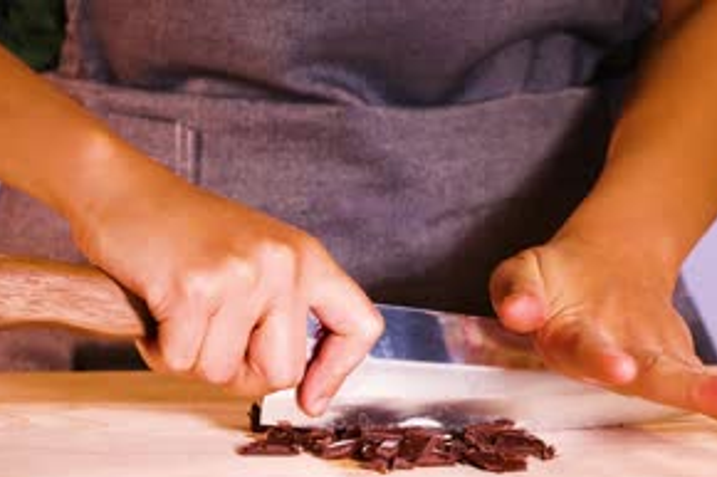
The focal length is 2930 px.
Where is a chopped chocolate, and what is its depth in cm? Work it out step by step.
Location: (406, 446)
Endpoints: (238, 448), (552, 448)
Apparent size = 552 - 238 = 314 px
Real size ≈ 12.8 cm
Distance from the camera = focal length × real size / apparent size = 2930 × 12.8 / 314 = 119.4 cm
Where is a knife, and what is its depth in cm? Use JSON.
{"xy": [374, 394], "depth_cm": 123.2}
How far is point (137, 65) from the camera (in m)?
1.390
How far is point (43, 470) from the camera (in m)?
1.174
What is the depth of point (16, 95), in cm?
120.6
